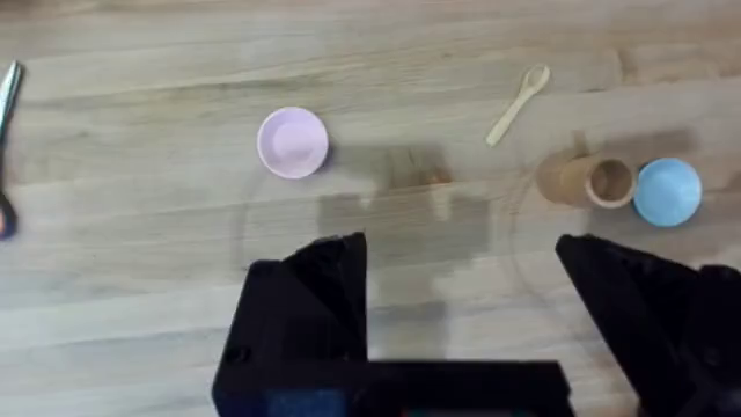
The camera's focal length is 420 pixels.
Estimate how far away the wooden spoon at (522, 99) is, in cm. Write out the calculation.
Physical span ≈ 10.8 cm
Edge pixels: (494, 145), (544, 65)
Span in pixels = √((544 - 494)² + (145 - 65)²) = 94 px
Depth = focal length × physical span / span in pixels = 420 × 10.8 / 94 = 48.3 cm
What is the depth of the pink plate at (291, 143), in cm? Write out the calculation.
Physical span ≈ 8.0 cm
Edge pixels: (257, 143), (329, 143)
Span in pixels = 329 - 257 = 72 px
Depth = focal length × physical span / span in pixels = 420 × 8.0 / 72 = 46.7 cm
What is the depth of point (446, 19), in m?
0.480
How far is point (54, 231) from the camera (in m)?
0.475
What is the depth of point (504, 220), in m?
0.492
